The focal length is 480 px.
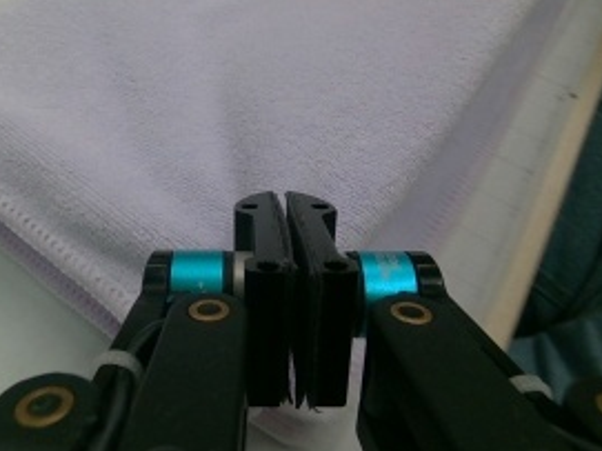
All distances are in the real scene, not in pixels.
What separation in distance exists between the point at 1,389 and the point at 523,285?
170mm

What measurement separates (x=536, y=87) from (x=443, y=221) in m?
0.094

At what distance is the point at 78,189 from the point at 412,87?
0.127m

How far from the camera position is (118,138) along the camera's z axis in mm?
149

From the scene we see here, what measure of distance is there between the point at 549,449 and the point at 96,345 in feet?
0.403

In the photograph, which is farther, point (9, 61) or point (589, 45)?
point (589, 45)

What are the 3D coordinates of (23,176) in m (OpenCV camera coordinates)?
(-0.074, -0.013, 0.120)

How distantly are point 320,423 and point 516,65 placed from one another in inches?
7.42

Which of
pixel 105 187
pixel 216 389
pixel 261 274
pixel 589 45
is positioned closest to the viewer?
pixel 216 389

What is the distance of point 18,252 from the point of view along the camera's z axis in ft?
0.459

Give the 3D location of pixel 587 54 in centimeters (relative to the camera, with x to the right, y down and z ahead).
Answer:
(13.7, -8.3, 25.1)

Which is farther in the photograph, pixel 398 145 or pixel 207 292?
pixel 398 145

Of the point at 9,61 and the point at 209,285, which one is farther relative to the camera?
the point at 9,61

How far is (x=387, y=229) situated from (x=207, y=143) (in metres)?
0.070

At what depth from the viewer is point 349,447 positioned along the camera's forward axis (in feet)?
0.457

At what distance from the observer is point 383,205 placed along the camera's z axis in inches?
6.08

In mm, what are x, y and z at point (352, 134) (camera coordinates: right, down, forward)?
(17, -32, 170)

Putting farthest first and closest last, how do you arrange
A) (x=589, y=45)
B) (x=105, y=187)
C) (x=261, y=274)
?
(x=589, y=45)
(x=105, y=187)
(x=261, y=274)

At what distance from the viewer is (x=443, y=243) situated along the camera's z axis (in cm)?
18.0

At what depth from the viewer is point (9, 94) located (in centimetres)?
14.6

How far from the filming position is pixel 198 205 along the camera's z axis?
137 mm

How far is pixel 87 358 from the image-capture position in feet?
0.449

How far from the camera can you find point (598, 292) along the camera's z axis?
33.7 cm
